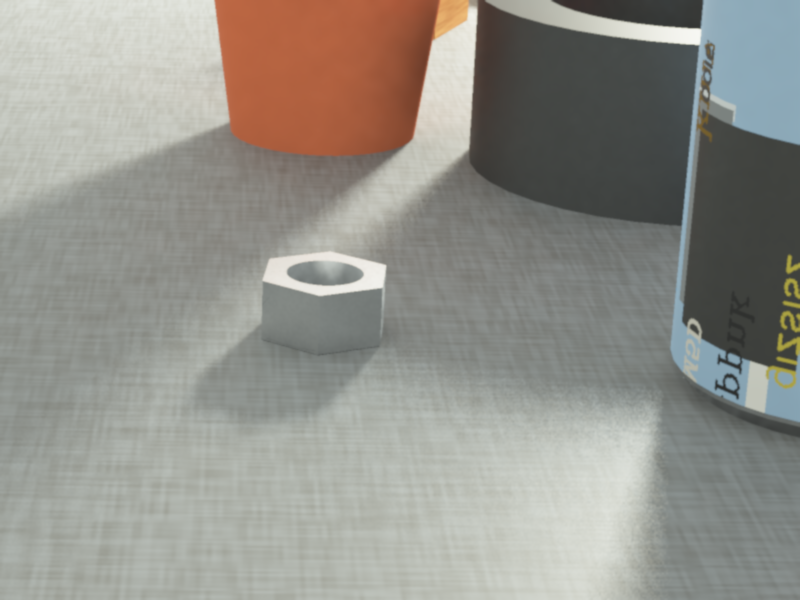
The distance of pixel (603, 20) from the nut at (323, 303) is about 15cm.
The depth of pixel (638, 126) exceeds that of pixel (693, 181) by 11cm.
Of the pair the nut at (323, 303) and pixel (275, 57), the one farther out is pixel (275, 57).
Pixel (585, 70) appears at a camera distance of 53cm.
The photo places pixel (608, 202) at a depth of 54cm.
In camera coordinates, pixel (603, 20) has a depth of 54cm.
